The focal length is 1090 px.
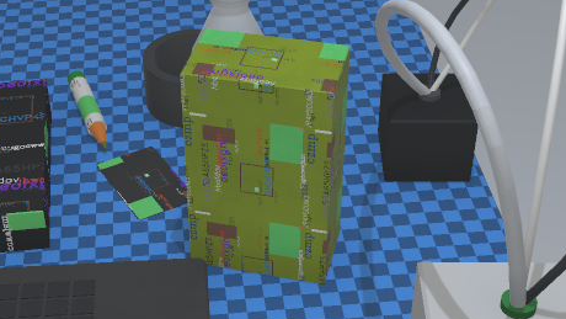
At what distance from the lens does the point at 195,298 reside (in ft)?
2.593

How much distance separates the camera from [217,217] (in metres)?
0.804

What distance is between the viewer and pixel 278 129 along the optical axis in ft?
2.441

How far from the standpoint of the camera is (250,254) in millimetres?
819

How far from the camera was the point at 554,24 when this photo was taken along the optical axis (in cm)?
249.5

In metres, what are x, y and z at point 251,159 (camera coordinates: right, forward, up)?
(-0.022, 0.764, 0.000)

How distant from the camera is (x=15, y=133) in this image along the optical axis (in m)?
0.906

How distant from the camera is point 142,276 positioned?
0.808 metres

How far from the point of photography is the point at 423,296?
58.9 cm

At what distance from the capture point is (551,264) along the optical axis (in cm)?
60.9
